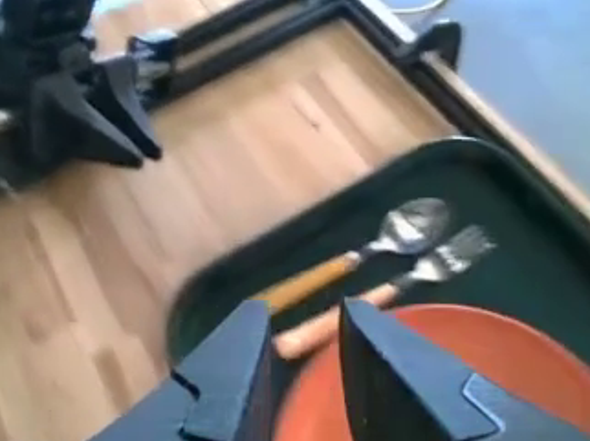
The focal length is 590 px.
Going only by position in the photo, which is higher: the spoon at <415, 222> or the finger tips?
the spoon at <415, 222>
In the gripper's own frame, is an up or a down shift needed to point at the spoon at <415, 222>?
down
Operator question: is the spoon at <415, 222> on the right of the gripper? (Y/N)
Y
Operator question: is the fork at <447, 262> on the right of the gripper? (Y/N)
Y
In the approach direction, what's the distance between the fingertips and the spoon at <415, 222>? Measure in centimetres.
~39.3 centimetres
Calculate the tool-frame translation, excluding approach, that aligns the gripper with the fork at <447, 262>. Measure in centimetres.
right by 15.7 centimetres and down by 15.9 centimetres
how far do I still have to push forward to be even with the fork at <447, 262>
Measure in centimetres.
~37.3 centimetres
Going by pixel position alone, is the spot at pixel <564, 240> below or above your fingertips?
above
